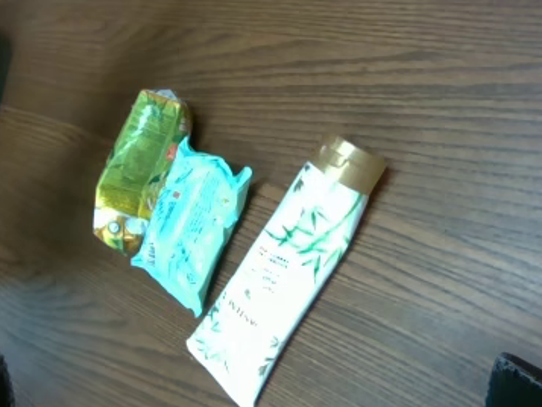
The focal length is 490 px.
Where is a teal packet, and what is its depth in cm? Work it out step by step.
Position in the image: (198, 210)
Edge pixels: (165, 288), (219, 156)
Apparent span = √((219 − 165)² + (288 − 156)²) = 143 px
Physical span ≈ 12.2 cm
Distance = focal length × physical span / apparent span = 490 × 12.2 / 143 = 41.8 cm
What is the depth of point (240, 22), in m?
0.451
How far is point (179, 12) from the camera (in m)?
0.495
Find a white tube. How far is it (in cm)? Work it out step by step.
Position in the image: (239, 339)
Edge pixels: (251, 249), (319, 289)
Apparent span = √((319 − 251)² + (289 − 249)²) = 79 px
Physical span ≈ 5.6 cm
Distance = focal length × physical span / apparent span = 490 × 5.6 / 79 = 34.7 cm
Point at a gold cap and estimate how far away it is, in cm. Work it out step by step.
Position in the image: (352, 166)
Edge pixels: (318, 149), (376, 178)
Apparent span = √((376 − 318)² + (178 − 149)²) = 65 px
Physical span ≈ 4.4 cm
Distance = focal length × physical span / apparent span = 490 × 4.4 / 65 = 33.2 cm
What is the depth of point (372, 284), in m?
0.345
